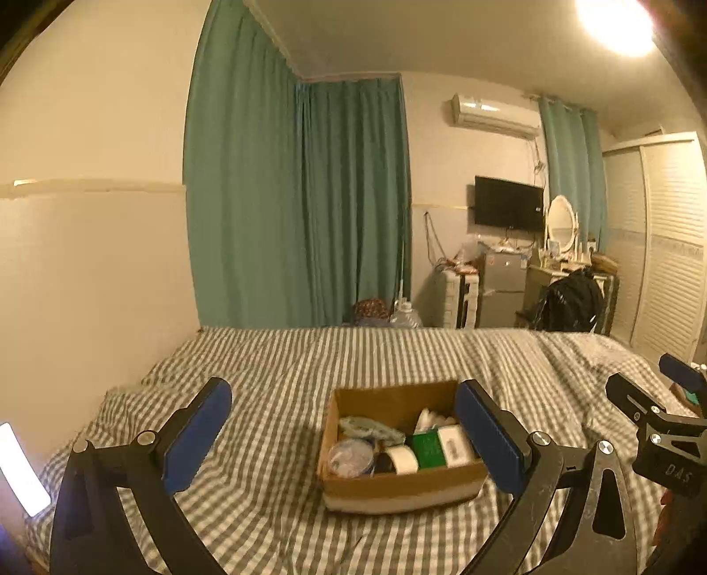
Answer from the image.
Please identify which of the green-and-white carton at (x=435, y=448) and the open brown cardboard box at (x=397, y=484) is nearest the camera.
the open brown cardboard box

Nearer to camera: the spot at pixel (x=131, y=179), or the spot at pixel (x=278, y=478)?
the spot at pixel (x=278, y=478)

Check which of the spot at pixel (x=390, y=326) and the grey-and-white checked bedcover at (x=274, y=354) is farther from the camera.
the spot at pixel (x=390, y=326)

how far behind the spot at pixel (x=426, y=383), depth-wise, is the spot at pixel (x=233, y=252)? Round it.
75cm

